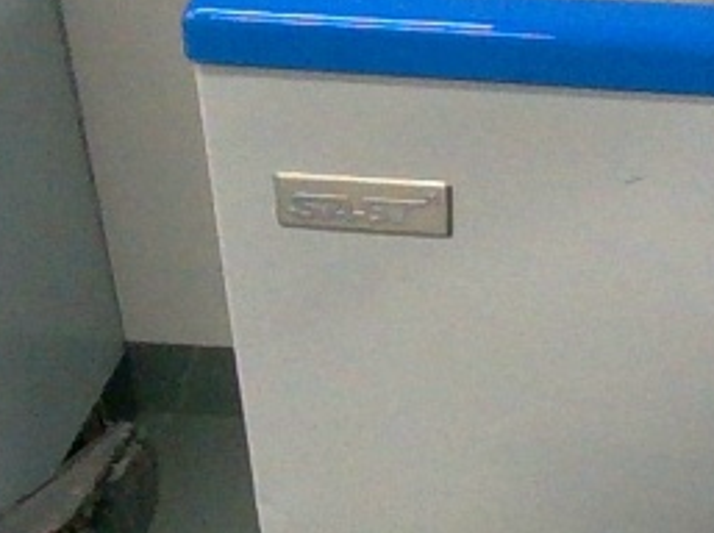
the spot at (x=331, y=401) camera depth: 0.501 metres
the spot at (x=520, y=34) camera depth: 0.390 metres
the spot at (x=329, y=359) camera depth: 0.489 metres
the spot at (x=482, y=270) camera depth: 0.448 metres
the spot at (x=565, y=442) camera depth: 0.481 metres
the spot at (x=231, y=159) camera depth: 0.449 metres
